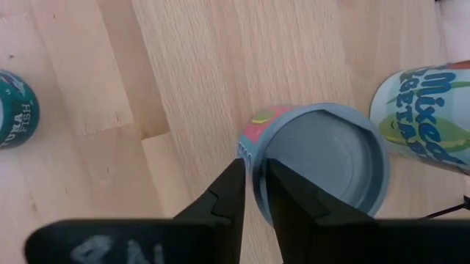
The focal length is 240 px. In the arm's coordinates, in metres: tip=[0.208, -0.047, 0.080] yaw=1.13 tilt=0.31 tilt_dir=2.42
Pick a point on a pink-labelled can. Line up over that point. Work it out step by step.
Pink-labelled can: pixel (322, 161)
Where the gripper would land: (256, 172)
Gap right in the picture ≈ 0.036 m
Gap up in the picture ≈ 0.003 m
Picture right, in the arm's axes = (cos(yaw), sin(yaw)) = (cos(1.13), sin(1.13)) = (0.427, 0.904)
Picture up, in the arm's axes = (-sin(yaw), cos(yaw)) = (-0.904, 0.427)
Move = gap right * picture right + gap up * picture up = 0.036 * (0.427, 0.904) + 0.003 * (-0.904, 0.427) = (0.013, 0.034) m
Target = tip + move = (0.208, -0.047) + (0.013, 0.034) = (0.221, -0.013) m
Distance to move = sqrt(0.013^2 + 0.034^2) = 0.036 m
Lined up before moving (within 0.02 m)? 0.036 >= 0.02, so no
